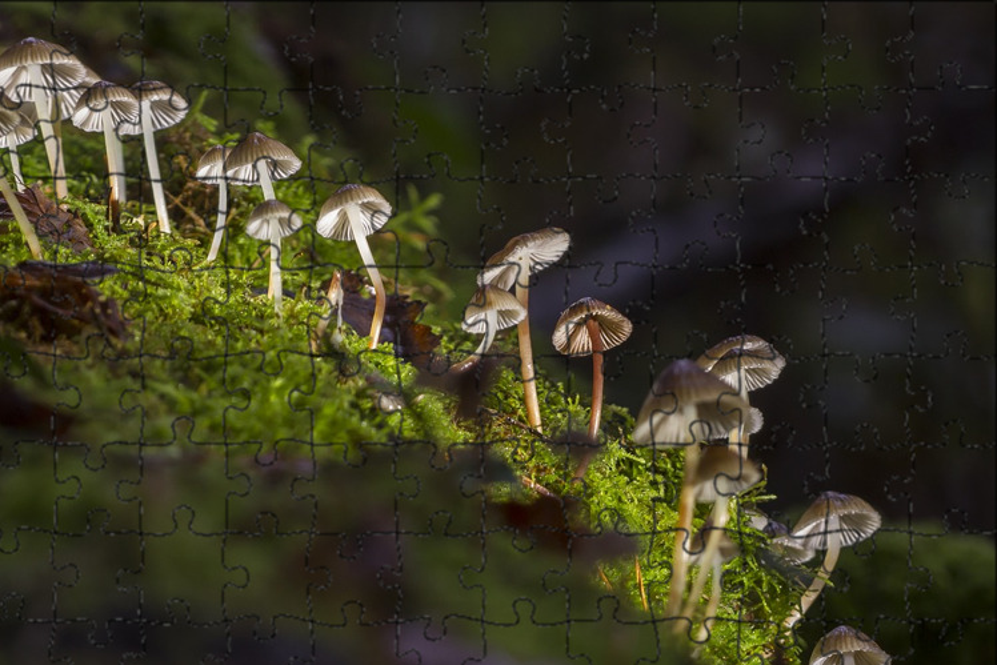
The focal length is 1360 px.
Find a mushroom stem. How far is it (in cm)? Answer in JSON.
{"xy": [683, 529], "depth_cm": 26.7}
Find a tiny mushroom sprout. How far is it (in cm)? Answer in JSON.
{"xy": [687, 428], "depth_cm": 26.1}
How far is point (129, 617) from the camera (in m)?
0.214
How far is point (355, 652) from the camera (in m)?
0.221
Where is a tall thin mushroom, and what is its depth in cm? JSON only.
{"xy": [519, 276], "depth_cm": 30.7}
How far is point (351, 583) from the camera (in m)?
0.222
